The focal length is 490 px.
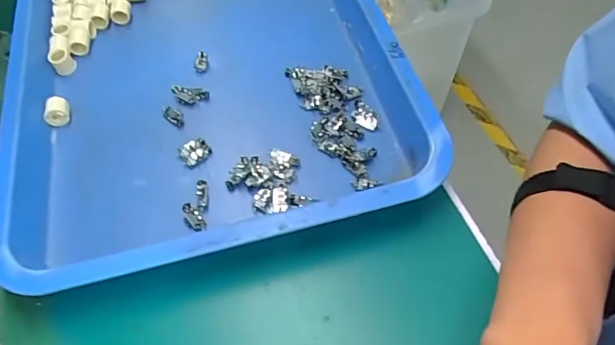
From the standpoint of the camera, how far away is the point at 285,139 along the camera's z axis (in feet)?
1.377

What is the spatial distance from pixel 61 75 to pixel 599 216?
0.481 metres

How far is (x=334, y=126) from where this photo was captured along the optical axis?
42.0cm

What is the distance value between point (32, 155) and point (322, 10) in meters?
0.320

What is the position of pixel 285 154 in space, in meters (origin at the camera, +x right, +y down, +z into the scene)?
(-0.018, -0.015, 0.407)

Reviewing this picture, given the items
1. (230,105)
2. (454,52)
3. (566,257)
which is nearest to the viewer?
(566,257)

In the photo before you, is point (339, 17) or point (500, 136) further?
point (500, 136)

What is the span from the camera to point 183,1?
1.836 feet

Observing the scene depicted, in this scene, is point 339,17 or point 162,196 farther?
point 339,17

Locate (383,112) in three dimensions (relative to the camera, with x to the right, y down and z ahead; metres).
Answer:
(0.065, -0.052, 0.426)

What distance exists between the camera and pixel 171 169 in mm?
410

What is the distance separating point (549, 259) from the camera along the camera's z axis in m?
0.314

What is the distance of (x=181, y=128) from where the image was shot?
431mm

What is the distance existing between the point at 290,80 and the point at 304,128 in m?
0.057

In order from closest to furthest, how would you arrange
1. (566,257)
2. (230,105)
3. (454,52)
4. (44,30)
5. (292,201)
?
(566,257) < (292,201) < (230,105) < (44,30) < (454,52)

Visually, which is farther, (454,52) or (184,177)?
(454,52)

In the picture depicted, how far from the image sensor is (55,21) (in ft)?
1.691

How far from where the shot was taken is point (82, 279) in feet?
1.071

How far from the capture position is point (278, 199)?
0.387 m

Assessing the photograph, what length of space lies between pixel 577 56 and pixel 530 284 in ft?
0.603

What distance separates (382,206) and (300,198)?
0.072 metres

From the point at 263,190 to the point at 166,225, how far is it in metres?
0.079

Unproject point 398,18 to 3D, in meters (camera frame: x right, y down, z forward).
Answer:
(0.230, -0.390, 1.254)
